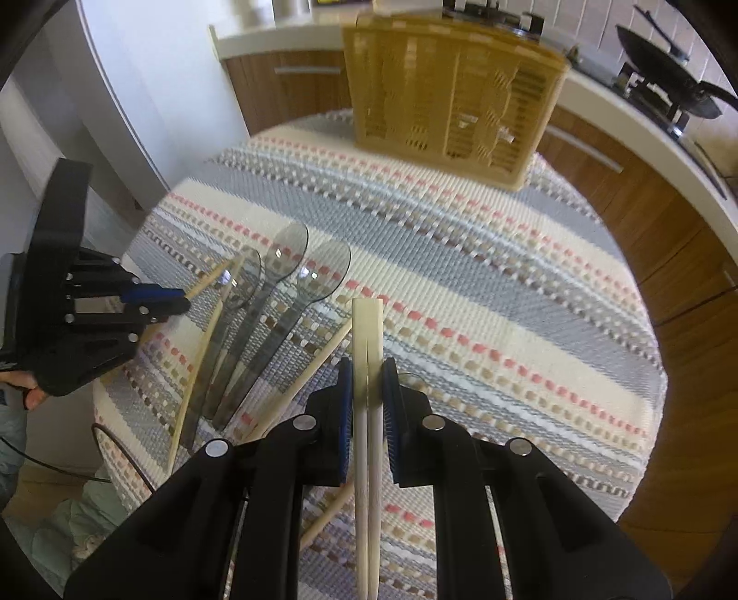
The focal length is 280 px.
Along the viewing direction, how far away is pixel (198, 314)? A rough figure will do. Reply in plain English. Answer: Pixel (198, 314) appears at a camera distance of 21 cm.
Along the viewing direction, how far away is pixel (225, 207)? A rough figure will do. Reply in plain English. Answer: Pixel (225, 207) appears at a camera distance of 26 cm.
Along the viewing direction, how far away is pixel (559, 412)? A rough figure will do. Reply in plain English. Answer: Pixel (559, 412) appears at a camera distance of 16 cm.
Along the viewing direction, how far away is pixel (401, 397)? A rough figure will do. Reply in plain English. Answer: Pixel (401, 397) appears at a camera distance of 9 cm.
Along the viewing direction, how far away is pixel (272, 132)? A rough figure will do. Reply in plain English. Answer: Pixel (272, 132) appears at a camera distance of 31 cm.
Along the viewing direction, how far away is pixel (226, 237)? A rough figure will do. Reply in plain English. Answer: Pixel (226, 237) appears at a camera distance of 24 cm.
